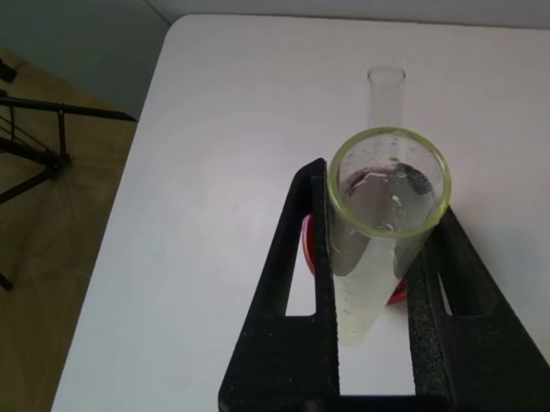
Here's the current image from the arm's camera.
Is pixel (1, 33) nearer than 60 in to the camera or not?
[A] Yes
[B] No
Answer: A
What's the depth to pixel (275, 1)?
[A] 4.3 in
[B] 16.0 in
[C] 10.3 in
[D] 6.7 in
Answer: B
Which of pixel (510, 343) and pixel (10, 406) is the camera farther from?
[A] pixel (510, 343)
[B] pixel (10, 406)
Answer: B
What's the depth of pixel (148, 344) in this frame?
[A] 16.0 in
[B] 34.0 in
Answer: A
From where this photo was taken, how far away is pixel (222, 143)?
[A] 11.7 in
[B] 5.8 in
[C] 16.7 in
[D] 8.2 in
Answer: C
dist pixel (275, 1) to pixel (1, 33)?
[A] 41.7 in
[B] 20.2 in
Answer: B
